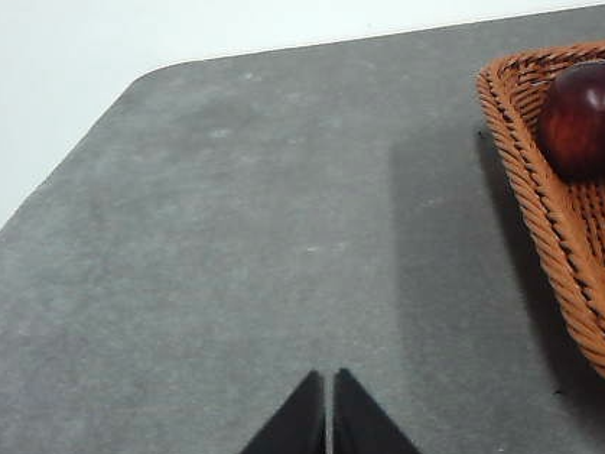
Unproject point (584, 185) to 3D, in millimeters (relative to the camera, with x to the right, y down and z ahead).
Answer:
(158, -23, 363)

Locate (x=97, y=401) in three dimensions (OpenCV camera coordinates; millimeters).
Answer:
(-94, 80, 305)

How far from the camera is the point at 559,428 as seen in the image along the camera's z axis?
0.808 feet

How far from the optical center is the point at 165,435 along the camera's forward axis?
28.0 cm

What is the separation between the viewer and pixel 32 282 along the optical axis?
40.4cm

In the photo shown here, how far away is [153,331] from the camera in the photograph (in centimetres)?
34.1

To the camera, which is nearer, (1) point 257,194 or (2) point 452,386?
(2) point 452,386

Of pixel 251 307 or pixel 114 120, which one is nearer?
pixel 251 307

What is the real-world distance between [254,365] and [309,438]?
21.5 cm

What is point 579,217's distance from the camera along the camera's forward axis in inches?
13.33

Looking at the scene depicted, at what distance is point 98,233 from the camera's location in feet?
1.452

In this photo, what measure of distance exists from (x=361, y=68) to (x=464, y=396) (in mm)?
444

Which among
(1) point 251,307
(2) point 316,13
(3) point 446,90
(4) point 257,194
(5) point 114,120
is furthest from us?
(2) point 316,13

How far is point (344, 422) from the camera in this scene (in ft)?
0.327

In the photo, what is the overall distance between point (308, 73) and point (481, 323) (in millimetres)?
423

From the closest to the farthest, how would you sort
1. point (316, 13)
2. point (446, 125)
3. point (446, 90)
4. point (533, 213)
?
point (533, 213), point (446, 125), point (446, 90), point (316, 13)

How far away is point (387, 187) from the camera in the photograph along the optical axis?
1.402 ft

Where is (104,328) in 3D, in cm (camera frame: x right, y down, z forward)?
(-10.4, 5.4, 35.1)

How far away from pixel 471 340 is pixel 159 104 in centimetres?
47.1

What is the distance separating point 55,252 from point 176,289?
0.359ft

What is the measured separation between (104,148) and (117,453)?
35.8 centimetres

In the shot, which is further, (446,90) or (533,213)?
(446,90)

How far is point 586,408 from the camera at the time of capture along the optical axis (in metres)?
0.252
